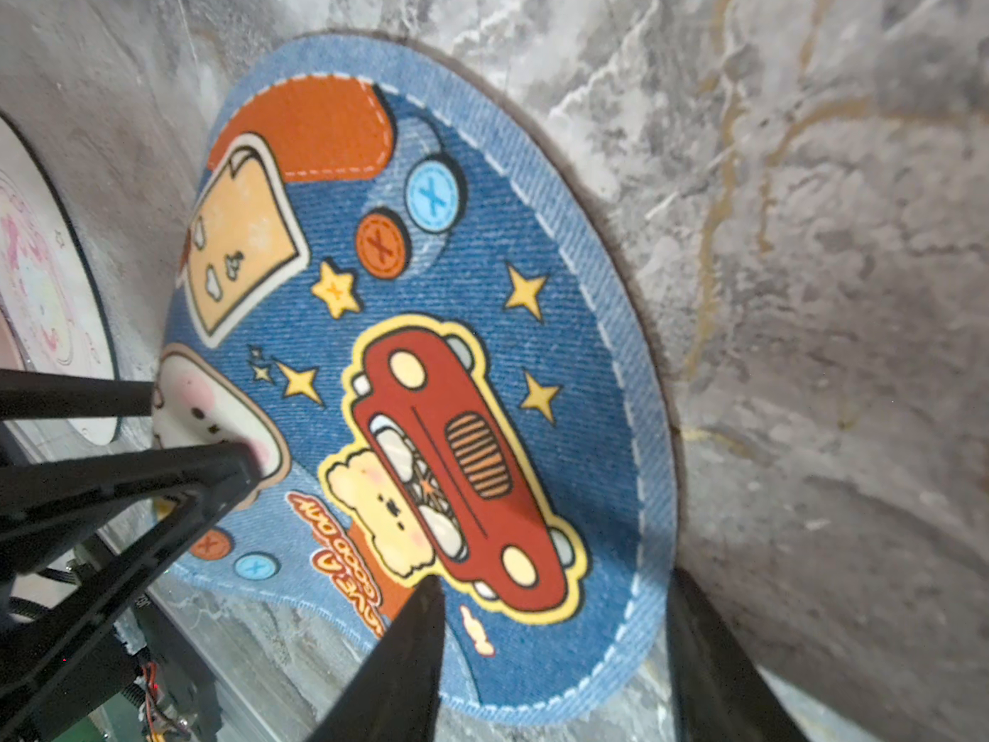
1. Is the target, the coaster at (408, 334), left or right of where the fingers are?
Left
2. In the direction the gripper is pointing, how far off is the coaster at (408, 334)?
33 millimeters
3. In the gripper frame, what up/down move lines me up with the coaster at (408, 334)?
39 millimeters up
